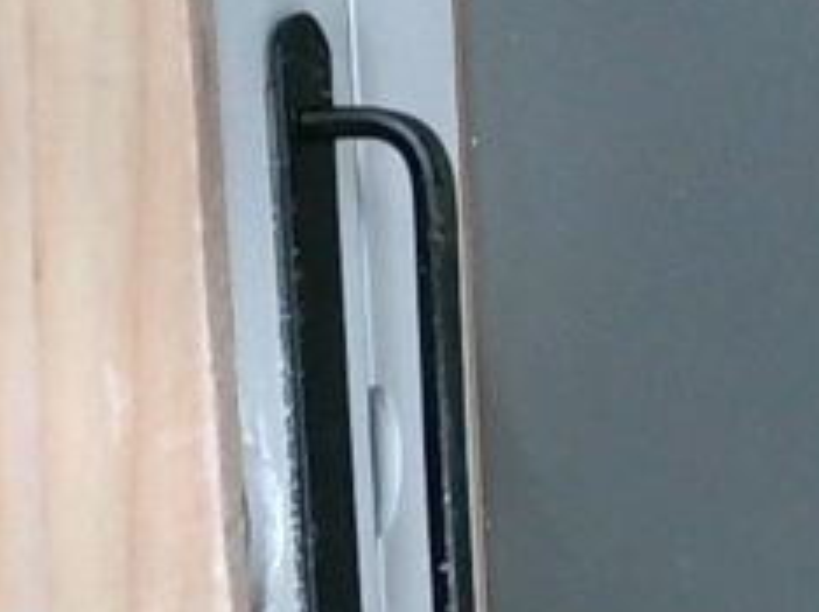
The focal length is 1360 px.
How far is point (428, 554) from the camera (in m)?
0.306
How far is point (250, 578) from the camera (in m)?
0.271
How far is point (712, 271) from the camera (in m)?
0.436
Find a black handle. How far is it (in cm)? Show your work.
Position in the image: (316, 124)
Edges: (296, 465), (467, 455)
Span in pixels = √((467 − 296)² + (465 − 455)²) = 171 px
Real span ≈ 4.0 cm
Distance from the camera = focal length × real span / span in pixels = 1360 × 4.0 / 171 = 31.8 cm
